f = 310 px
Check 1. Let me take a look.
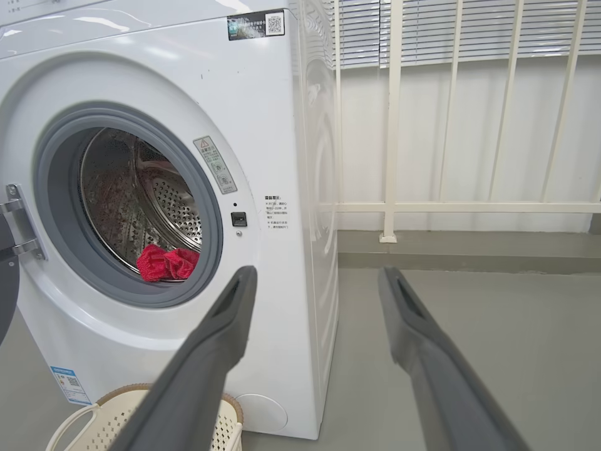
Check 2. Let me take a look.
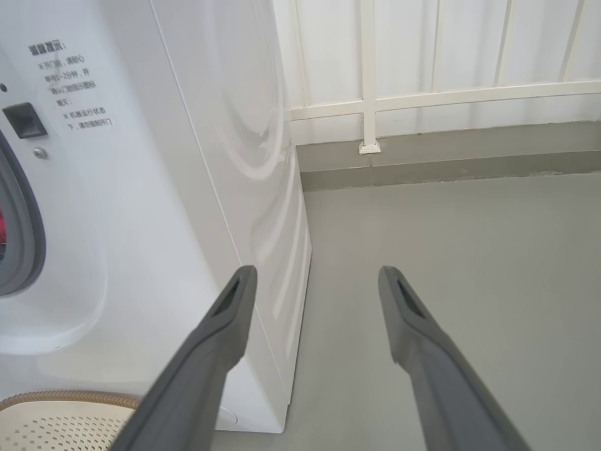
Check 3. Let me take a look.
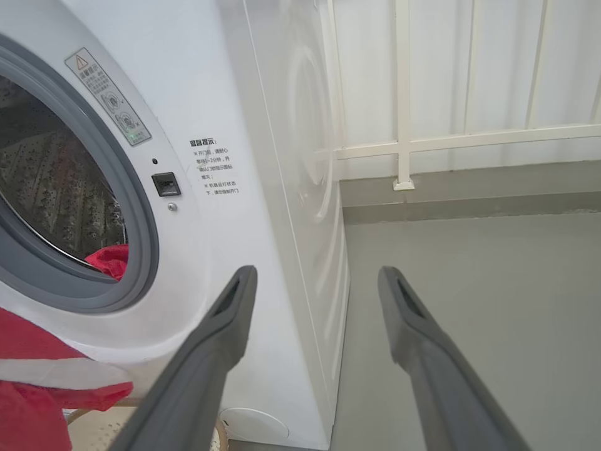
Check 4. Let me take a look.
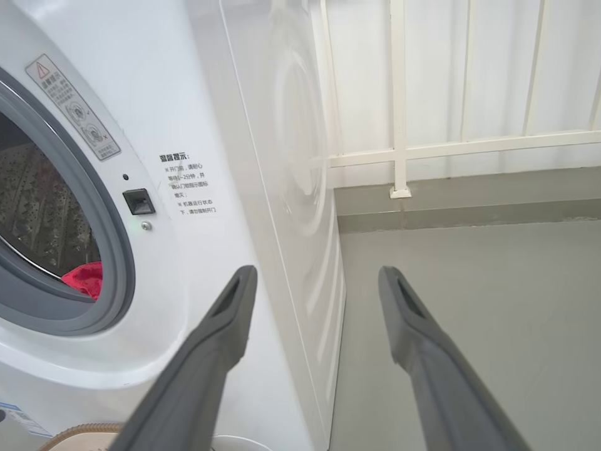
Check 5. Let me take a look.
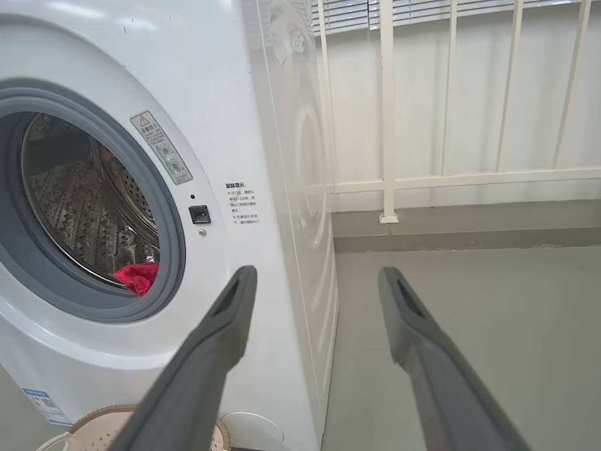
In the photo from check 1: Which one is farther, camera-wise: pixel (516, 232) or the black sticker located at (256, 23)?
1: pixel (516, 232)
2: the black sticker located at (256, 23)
1
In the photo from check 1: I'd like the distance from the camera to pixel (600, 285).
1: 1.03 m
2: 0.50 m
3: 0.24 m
1
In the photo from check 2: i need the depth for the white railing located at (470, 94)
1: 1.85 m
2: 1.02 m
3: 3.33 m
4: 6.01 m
2
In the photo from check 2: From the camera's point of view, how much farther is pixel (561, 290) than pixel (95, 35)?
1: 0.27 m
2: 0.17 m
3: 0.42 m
3
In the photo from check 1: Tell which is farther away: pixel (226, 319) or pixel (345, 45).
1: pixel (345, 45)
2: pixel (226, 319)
1
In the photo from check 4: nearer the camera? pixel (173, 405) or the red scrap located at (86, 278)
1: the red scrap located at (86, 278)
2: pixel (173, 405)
2
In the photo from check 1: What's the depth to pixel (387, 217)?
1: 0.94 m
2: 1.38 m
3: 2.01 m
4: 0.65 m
2
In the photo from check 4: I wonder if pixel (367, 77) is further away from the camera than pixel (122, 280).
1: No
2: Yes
2
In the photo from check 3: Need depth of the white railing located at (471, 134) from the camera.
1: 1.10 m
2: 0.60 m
1
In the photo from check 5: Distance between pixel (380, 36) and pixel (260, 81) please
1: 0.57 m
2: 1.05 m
2
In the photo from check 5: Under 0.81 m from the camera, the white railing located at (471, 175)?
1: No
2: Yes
1
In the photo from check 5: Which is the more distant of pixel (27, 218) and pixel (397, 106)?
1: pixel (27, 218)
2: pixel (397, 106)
2
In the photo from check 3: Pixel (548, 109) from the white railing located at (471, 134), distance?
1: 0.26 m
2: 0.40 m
1
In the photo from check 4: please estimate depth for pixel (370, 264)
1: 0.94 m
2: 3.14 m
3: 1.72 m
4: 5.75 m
1
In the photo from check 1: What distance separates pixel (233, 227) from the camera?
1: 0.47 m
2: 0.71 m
1
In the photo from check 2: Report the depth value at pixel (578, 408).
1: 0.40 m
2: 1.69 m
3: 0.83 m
1
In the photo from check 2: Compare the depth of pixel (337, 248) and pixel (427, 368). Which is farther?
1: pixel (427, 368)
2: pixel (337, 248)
2
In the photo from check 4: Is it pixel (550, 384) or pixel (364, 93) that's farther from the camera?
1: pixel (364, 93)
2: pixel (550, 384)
1
